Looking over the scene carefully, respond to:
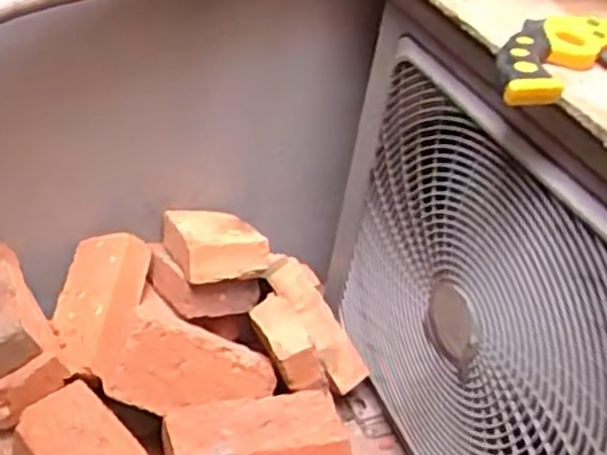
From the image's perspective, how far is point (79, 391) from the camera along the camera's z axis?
87.7 cm

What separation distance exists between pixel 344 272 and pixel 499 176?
1.242 ft

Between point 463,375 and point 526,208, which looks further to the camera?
point 463,375

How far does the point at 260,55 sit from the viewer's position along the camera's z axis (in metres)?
0.882

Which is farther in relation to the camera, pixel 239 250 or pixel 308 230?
pixel 308 230

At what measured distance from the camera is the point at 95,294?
0.937 meters

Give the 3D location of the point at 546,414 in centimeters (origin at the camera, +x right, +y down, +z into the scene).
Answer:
(21.3, 16.4, 74.0)

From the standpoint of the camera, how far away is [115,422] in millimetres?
864

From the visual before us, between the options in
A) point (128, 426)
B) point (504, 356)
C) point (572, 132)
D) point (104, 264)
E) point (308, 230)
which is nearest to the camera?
point (572, 132)

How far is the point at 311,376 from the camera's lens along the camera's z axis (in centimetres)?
91.6

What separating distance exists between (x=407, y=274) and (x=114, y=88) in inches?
16.35

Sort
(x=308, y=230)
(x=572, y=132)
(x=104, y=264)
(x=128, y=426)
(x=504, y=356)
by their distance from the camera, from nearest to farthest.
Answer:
(x=572, y=132) < (x=504, y=356) < (x=128, y=426) < (x=104, y=264) < (x=308, y=230)

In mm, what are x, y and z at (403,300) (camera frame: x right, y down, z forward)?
(114, 84, 934)

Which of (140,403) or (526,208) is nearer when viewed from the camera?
(526,208)

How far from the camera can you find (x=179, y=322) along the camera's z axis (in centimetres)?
95.3

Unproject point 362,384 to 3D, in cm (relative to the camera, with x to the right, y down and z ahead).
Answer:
(7.5, 21.0, 108.1)

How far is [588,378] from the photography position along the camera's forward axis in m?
0.679

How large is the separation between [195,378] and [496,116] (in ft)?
1.460

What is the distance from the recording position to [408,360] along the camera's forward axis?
949 mm

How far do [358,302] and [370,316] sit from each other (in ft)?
0.101

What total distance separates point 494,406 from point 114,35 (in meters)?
0.584

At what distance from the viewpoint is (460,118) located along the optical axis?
75.8 centimetres

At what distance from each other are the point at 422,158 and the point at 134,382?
406mm
